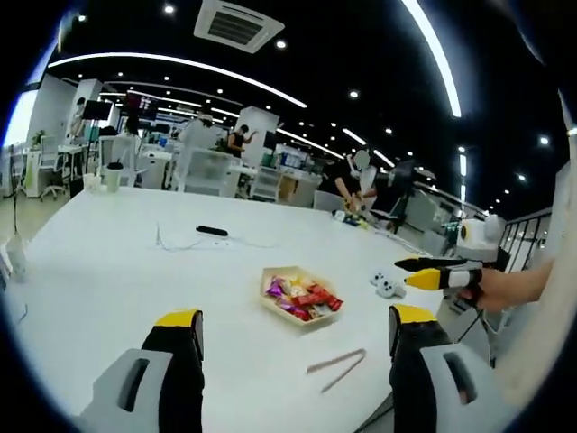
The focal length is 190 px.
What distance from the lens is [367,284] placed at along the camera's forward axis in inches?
24.29

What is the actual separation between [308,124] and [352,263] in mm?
5236

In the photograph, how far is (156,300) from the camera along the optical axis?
280 mm

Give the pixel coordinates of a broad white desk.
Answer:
(108, 271)

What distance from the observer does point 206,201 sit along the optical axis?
95.0 cm

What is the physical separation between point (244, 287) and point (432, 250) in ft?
16.572

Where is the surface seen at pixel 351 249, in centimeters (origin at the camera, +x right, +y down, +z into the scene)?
(29.4, 14.1, 92.4)

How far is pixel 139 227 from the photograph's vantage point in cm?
47.7

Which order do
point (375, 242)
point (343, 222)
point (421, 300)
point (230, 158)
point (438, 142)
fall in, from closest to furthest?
point (421, 300)
point (375, 242)
point (343, 222)
point (230, 158)
point (438, 142)

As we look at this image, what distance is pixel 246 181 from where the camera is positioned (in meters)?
3.303

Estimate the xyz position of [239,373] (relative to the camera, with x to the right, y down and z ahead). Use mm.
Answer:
(-82, 235, 216)

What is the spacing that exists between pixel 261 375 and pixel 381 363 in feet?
0.826

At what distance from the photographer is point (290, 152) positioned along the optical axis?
520.1 cm

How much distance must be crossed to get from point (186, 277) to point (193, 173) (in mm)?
1533

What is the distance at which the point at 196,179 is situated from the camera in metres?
1.676

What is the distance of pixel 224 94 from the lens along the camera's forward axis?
4.303 m

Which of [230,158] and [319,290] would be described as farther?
[230,158]

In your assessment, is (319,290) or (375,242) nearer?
(319,290)
